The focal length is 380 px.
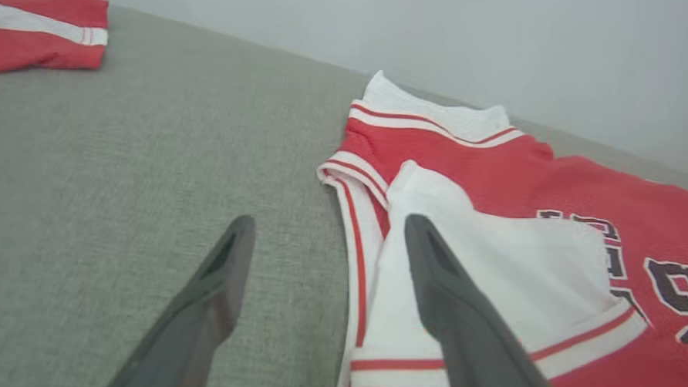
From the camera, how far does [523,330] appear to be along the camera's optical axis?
18.0 centimetres

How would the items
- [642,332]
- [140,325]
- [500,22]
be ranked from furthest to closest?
[500,22], [642,332], [140,325]

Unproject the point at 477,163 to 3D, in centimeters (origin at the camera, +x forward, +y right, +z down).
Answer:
(28.1, 9.9, -2.2)

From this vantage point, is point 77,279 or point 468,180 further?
point 468,180

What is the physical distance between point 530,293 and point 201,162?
0.19 metres

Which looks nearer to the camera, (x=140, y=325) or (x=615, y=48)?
(x=140, y=325)

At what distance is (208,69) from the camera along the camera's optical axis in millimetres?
295

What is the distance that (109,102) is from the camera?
22.4 cm

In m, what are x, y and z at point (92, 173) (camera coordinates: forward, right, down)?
(0.180, -0.126, -0.010)

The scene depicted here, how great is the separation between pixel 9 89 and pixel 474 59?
56.0 cm

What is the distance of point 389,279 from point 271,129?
13.2 cm

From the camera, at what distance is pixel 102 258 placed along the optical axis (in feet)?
0.49

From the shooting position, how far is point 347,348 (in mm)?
152

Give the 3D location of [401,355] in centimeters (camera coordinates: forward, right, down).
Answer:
(14.9, 2.4, 6.7)

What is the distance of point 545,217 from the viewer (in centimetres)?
25.6

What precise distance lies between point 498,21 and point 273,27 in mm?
321

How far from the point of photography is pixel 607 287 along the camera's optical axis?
0.715 ft

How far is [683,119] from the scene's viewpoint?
65.4 centimetres

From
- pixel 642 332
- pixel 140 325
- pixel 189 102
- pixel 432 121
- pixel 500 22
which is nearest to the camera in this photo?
pixel 140 325

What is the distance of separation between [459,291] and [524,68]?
609 millimetres

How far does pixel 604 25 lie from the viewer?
0.56m

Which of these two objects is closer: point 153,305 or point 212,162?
point 153,305

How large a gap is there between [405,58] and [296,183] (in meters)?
0.42
